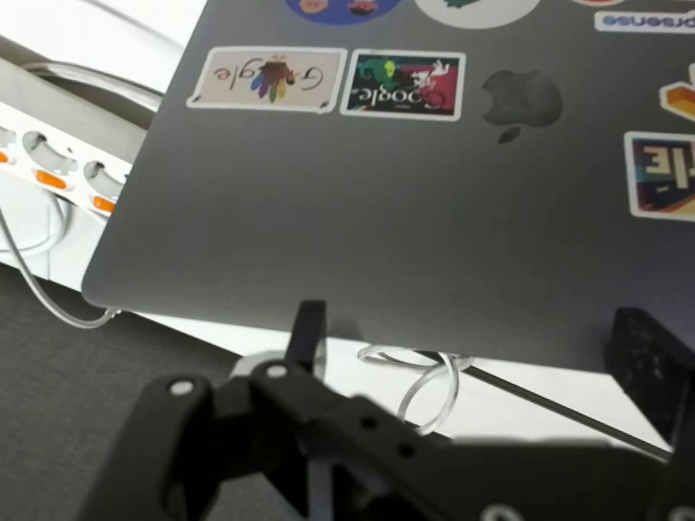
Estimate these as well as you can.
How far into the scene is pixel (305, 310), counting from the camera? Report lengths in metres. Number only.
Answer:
0.147
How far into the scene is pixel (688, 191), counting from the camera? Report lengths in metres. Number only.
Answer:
0.177
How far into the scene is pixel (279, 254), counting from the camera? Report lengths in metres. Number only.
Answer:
0.190
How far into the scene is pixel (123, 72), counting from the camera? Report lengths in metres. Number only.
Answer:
0.372
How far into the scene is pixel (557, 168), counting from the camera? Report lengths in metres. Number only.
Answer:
0.187
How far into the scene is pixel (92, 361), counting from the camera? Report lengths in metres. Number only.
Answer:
0.612
